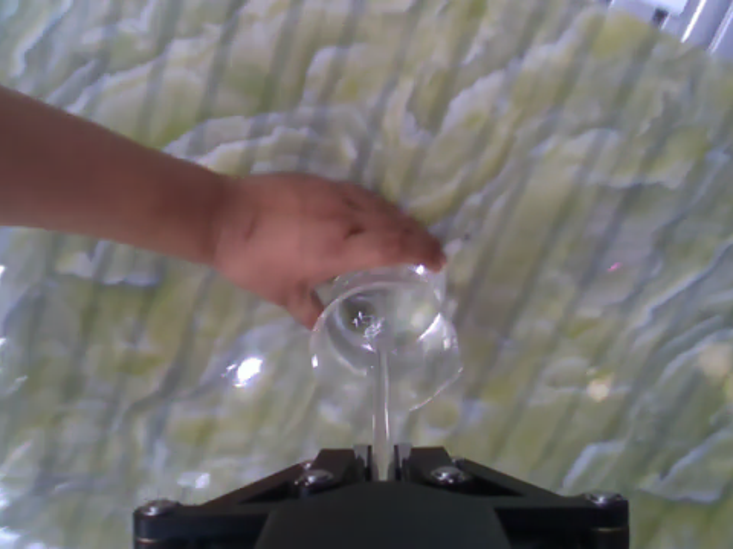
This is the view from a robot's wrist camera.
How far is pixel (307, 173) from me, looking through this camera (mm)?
528 millimetres
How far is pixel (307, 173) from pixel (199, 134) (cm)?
8.6 centimetres
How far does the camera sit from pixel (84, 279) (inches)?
22.4 inches
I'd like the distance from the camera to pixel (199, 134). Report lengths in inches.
20.7 inches
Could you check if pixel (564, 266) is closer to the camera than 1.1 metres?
Yes
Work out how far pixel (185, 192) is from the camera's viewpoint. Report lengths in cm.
42.2 centimetres
